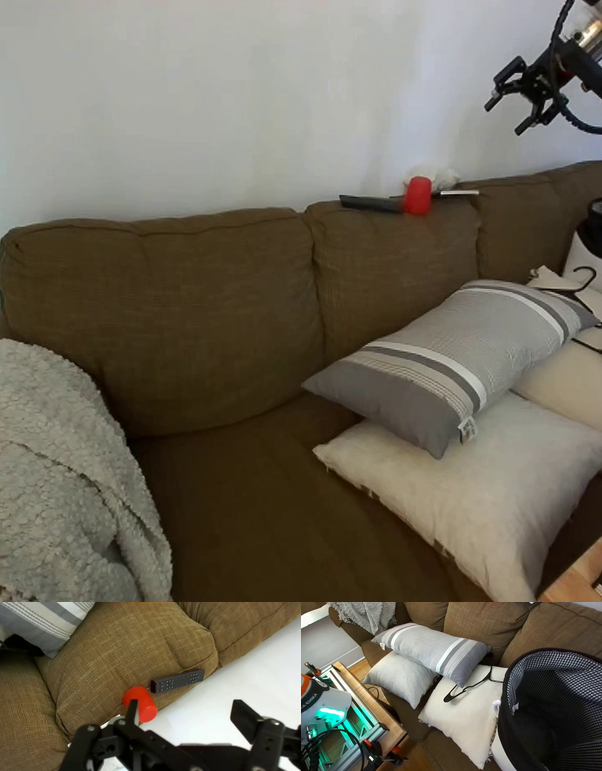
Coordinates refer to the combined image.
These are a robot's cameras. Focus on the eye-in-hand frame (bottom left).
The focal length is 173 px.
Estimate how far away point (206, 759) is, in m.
0.085
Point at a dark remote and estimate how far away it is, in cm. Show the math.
Position in the image: (178, 681)
Edge pixels: (148, 688), (204, 675)
Span in the image = √((204 - 148)² + (688 - 675)²) = 57 px
True span ≈ 18.5 cm
Depth = focal length × true span / span in the image = 173 × 18.5 / 57 = 56.1 cm
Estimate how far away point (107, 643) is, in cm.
48.0
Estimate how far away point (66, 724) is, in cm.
46.3
